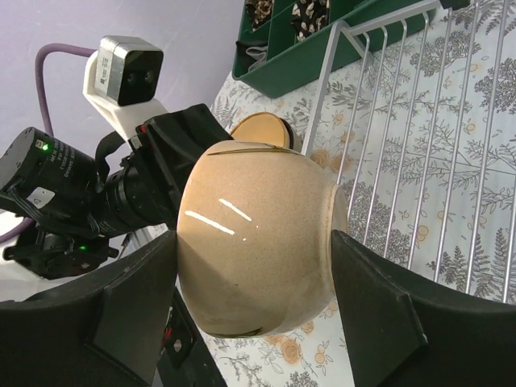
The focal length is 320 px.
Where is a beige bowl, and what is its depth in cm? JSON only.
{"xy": [260, 210], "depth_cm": 13.8}
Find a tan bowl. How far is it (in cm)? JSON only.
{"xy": [264, 126], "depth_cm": 44.5}
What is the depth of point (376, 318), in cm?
9.0
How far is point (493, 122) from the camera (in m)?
0.311
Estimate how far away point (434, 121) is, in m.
0.345
